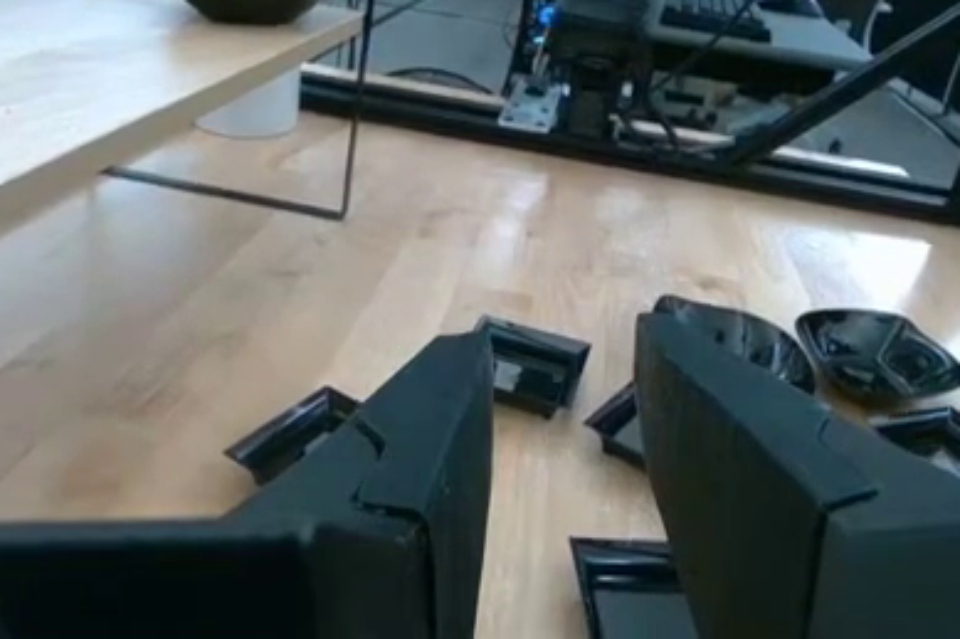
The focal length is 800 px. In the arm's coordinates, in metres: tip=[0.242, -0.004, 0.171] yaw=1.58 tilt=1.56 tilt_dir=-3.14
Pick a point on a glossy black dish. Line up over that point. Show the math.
Glossy black dish: pixel (257, 450)
Where the gripper would land: below the picture
Offset right in the picture: about -0.077 m
Offset up in the picture: about 0.172 m
Picture right, in the arm's axes = (cos(yaw), sin(yaw)) = (cos(1.58), sin(1.58)) = (-0.009, 1.000)
Picture up, in the arm's axes = (-sin(yaw), cos(yaw)) = (-1.000, -0.009)
Move = offset right * picture right + offset up * picture up = -0.077 * (-0.009, 1.000) + 0.172 * (-1.000, -0.009) = (-0.171, -0.079) m
Goal = tip + move = (0.242, -0.004) + (-0.171, -0.079) = (0.071, -0.083) m
Distance to move = sqrt((-0.171)^2 + (-0.079)^2) = 0.188 m
Lined up to begin with (within 0.02 m)? 0.188 >= 0.02, so no
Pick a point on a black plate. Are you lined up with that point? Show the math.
Black plate: pixel (887, 366)
Where the gripper would land: below the picture
Offset right in the picture: about 0.235 m
Offset up in the picture: about 0.279 m
Picture right, in the arm's axes = (cos(yaw), sin(yaw)) = (cos(1.58), sin(1.58)) = (-0.009, 1.000)
Picture up, in the arm's axes = (-sin(yaw), cos(yaw)) = (-1.000, -0.009)
Move = offset right * picture right + offset up * picture up = 0.235 * (-0.009, 1.000) + 0.279 * (-1.000, -0.009) = (-0.281, 0.232) m
Goal = tip + move = (0.242, -0.004) + (-0.281, 0.232) = (-0.039, 0.228) m
Distance to move = sqrt((-0.281)^2 + 0.232^2) = 0.364 m
Lined up (within 0.02 m)? 0.364 >= 0.02, so no
